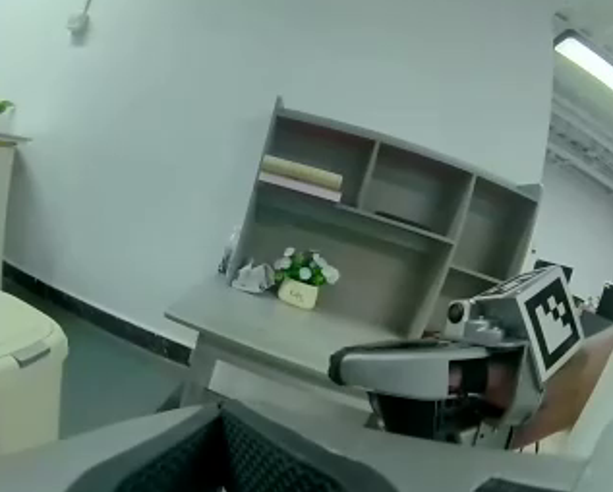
From where the camera is, is the point at x=4, y=243 the more distant one compared to the point at x=242, y=458?
a. Yes
b. No
a

closer to camera: the point at x=205, y=318 or the point at x=372, y=268?
a. the point at x=372, y=268
b. the point at x=205, y=318
b

Is the point at x=370, y=210 nearer than 2 meters to the camera or not?
a. Yes
b. No
a

From the camera, how far is the point at x=337, y=159?
a. 0.570 meters
b. 3.263 meters
c. 1.824 meters
d. 1.019 meters
d

Estimate how far the point at x=4, y=243 lies from the point at x=242, y=458 in the physical scene.
a. 2.744 meters
b. 5.879 meters
c. 4.017 meters
d. 1.875 meters
d

What is the distance between the camera and the point at x=62, y=2?
a. 0.905 meters
b. 1.932 meters
a

Compute the norm of the vector from the point at x=370, y=210 to the point at x=372, y=268.
a. 0.306 meters
b. 0.457 meters
c. 0.206 meters
c

